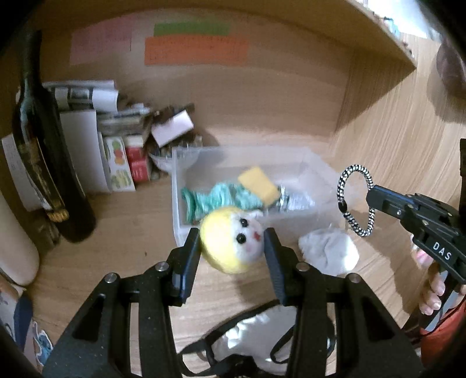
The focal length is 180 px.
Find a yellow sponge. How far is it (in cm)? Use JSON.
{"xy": [258, 184], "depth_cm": 25.9}
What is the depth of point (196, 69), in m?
0.29
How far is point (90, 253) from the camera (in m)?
0.18
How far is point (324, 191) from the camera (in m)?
0.29
